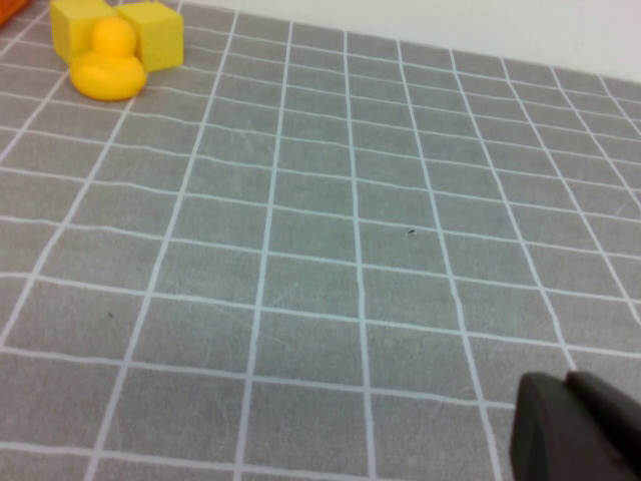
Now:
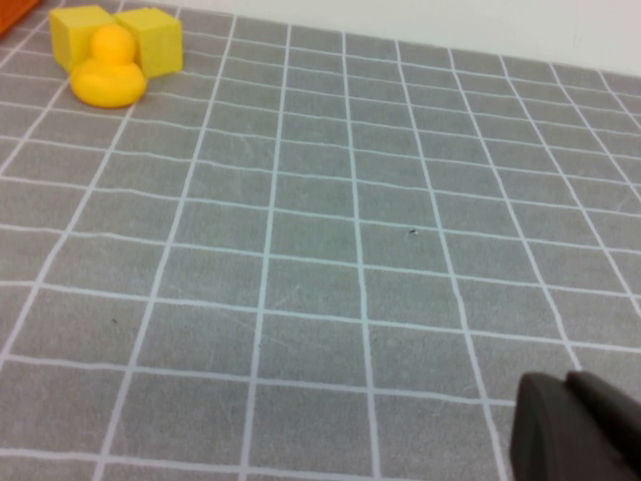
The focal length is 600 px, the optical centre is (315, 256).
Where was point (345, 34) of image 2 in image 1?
[346, 33]
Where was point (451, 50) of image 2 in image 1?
[452, 51]
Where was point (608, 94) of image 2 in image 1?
[608, 99]
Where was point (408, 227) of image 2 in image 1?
[407, 228]
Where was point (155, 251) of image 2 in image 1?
[153, 245]
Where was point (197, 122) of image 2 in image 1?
[197, 117]
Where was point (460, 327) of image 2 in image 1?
[457, 328]
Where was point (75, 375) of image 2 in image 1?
[70, 368]
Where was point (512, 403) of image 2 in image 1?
[509, 405]
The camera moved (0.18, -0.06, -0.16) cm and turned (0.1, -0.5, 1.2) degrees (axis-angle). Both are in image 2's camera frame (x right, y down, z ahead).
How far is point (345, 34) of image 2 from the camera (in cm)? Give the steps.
Match in image 1: (346, 33)
Lens distortion: small
Corrected for the turn = (346, 33) rotated by (-0.1, 0.5, -1.2) degrees = (347, 33)
Parallax in x = 347 - 345 = 2 px, too small to triangulate
Depth ≈ 56.0 cm
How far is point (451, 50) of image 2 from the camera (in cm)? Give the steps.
Match in image 1: (452, 51)
Lens distortion: small
Corrected for the turn = (452, 51) rotated by (-0.1, 0.5, -1.2) degrees = (453, 49)
Parallax in x = 453 - 451 = 2 px, too small to triangulate
Depth ≈ 56.3 cm
